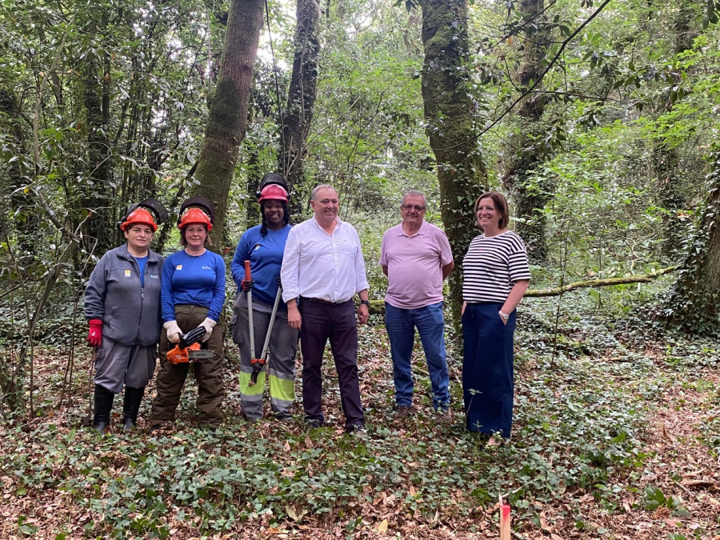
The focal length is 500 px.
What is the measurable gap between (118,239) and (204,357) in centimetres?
284

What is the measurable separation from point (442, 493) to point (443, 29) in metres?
5.60

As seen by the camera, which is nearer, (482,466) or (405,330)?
(482,466)

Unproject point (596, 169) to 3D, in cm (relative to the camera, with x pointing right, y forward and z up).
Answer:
(624, 1311, 266)

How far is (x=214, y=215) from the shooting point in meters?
5.22

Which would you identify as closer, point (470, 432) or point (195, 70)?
point (470, 432)

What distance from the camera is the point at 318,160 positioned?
11.0 m

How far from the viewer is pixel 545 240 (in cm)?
1255

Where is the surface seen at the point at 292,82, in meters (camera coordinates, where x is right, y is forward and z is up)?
(-1.33, 9.75, 3.67)

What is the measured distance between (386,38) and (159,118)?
939 cm

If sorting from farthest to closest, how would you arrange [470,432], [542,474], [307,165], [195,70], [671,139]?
[671,139] > [307,165] > [195,70] > [470,432] > [542,474]

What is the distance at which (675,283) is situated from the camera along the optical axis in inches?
368

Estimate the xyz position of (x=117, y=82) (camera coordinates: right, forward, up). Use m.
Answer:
(-2.73, 5.60, 2.11)

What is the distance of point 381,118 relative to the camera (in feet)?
33.3

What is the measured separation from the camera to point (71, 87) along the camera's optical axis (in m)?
6.31

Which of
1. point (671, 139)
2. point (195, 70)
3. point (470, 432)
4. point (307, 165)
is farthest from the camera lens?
point (671, 139)

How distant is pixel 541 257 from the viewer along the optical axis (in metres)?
13.9

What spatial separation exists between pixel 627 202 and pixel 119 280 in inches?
361

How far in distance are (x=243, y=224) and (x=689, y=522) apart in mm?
9529

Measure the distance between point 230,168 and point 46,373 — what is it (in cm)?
368

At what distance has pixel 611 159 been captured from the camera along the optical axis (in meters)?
12.1

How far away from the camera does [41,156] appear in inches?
195

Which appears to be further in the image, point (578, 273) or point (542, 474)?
point (578, 273)
